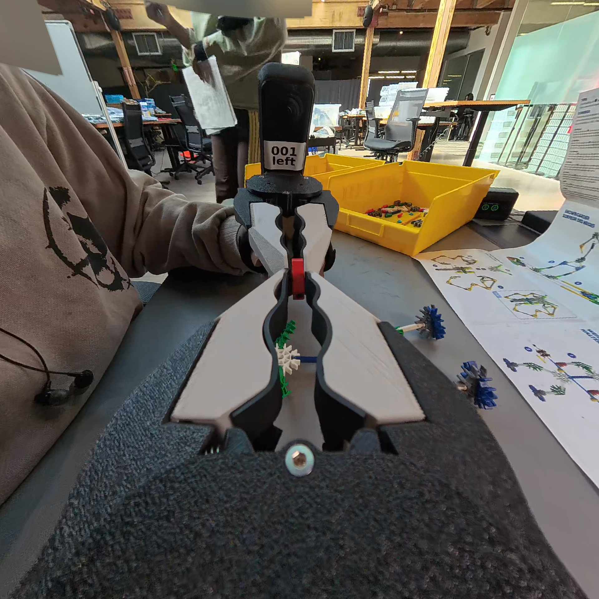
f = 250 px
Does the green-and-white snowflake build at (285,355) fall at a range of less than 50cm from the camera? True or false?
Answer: True.
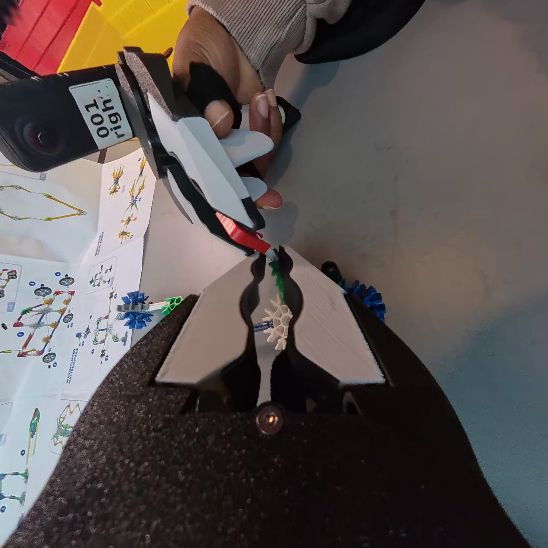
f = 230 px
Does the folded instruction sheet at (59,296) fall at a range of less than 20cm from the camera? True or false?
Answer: False.
